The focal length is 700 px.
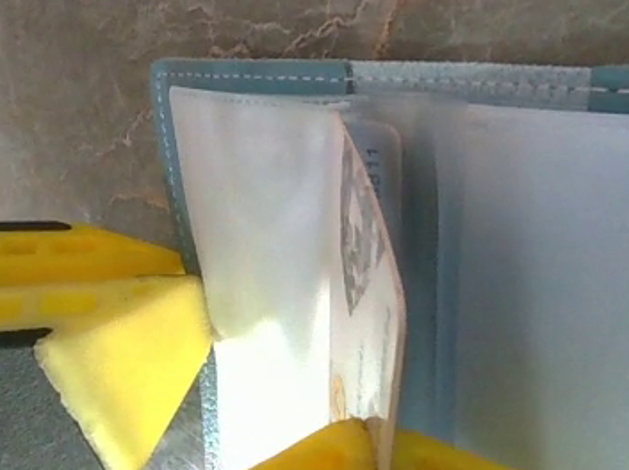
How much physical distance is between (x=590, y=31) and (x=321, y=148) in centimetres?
4.7

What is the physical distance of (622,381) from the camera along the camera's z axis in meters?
0.086

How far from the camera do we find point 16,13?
0.226 meters

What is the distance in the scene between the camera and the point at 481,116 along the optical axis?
0.311 feet

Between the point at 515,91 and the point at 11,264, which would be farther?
the point at 11,264

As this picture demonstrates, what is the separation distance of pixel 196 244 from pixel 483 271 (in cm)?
7.5

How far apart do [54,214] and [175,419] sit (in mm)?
83

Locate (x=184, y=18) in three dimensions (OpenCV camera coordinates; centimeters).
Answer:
(-2.8, -4.7, 15.2)

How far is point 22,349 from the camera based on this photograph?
0.124 m

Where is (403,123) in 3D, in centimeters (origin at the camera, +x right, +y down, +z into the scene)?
(1.4, -1.7, 10.5)

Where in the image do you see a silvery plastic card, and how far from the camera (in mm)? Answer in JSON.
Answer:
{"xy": [371, 262], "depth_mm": 93}

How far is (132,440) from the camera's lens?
0.455 feet

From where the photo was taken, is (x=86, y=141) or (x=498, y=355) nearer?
(x=498, y=355)

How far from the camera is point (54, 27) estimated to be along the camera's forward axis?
0.673ft

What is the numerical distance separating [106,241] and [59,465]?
0.055 meters

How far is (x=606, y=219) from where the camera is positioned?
84 millimetres

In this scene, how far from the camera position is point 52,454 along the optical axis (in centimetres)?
13.2

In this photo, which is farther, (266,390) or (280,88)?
(266,390)
